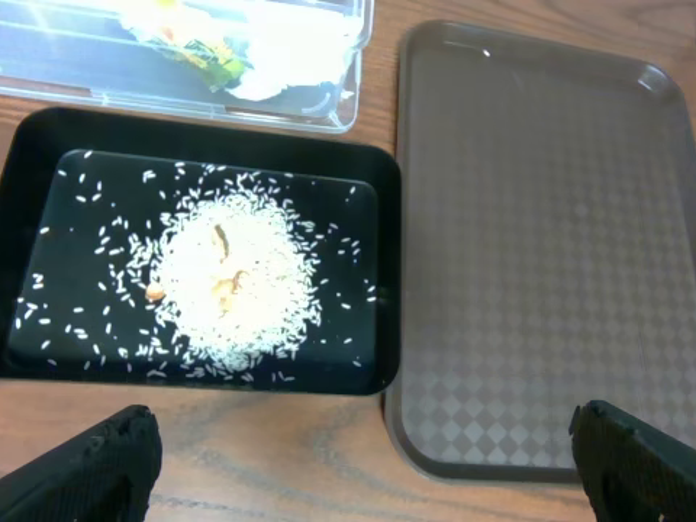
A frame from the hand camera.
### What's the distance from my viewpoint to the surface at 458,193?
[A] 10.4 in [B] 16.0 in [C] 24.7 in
B

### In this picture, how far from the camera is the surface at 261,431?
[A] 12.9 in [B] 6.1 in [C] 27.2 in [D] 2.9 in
A

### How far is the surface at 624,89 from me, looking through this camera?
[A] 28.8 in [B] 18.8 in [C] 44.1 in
B

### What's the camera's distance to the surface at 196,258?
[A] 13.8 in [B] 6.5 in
A

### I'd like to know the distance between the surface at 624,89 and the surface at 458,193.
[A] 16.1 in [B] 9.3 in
B

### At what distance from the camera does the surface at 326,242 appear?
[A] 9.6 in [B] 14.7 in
B

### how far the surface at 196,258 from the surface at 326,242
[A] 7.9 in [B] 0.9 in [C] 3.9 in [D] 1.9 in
C

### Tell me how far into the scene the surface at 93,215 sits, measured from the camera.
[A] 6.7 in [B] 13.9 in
B

